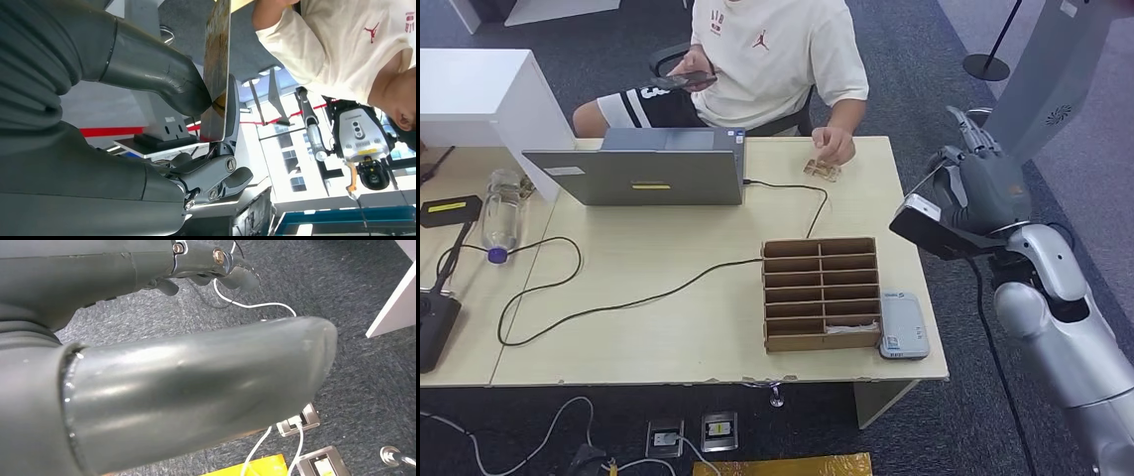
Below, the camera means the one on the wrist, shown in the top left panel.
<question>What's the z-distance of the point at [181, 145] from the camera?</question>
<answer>Roughly 118.1 cm from the viewpoint.</answer>
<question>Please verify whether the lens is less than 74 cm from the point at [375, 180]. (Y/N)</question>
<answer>N</answer>
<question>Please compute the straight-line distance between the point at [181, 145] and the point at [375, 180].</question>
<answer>My estimate is 151.6 cm.</answer>
